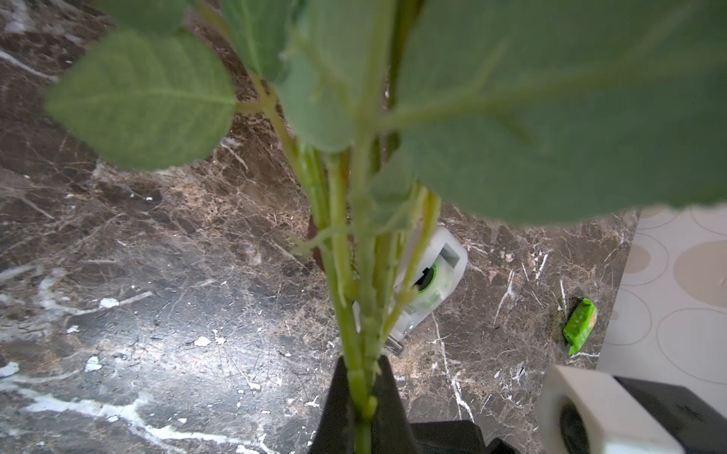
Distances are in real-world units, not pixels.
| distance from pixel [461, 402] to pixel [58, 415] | 36.7 centimetres |
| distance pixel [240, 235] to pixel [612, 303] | 61.0 centimetres |
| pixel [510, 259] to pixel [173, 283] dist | 36.3 centimetres |
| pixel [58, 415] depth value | 16.5 centimetres |
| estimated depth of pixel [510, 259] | 33.2 centimetres |
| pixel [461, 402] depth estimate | 31.6 centimetres |
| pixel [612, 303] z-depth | 45.0 centimetres |
